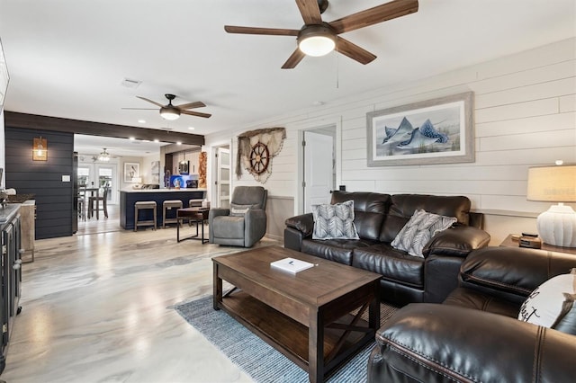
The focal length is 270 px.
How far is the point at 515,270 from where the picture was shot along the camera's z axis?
4.68ft

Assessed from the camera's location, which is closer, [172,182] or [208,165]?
[208,165]

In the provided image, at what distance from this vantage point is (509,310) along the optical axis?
1.36 metres

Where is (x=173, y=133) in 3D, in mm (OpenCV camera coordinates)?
(-2807, -1420, 6695)

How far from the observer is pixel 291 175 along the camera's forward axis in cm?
496

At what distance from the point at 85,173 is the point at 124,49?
37.3ft

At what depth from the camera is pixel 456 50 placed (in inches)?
104

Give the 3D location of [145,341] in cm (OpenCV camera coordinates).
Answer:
(-100, 105, 191)

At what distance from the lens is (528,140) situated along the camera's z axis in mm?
2633

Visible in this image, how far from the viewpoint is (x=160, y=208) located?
671cm

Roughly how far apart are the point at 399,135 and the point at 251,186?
9.52 ft

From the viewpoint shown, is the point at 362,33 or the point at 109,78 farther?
the point at 109,78

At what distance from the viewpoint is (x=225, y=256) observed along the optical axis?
2.39 m

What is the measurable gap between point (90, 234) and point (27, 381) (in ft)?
16.2

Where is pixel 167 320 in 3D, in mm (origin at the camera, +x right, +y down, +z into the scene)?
(-965, 1038, 2199)

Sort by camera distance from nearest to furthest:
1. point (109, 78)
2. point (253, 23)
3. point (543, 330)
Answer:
point (543, 330), point (253, 23), point (109, 78)

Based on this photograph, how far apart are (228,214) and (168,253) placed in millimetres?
1173

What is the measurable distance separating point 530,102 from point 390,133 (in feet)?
4.55

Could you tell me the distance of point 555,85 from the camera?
2.49 metres

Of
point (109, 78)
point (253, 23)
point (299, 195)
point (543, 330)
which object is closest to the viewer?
point (543, 330)

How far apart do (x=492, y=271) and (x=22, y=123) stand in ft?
22.8

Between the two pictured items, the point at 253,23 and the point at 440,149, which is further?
the point at 440,149

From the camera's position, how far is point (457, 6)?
200cm
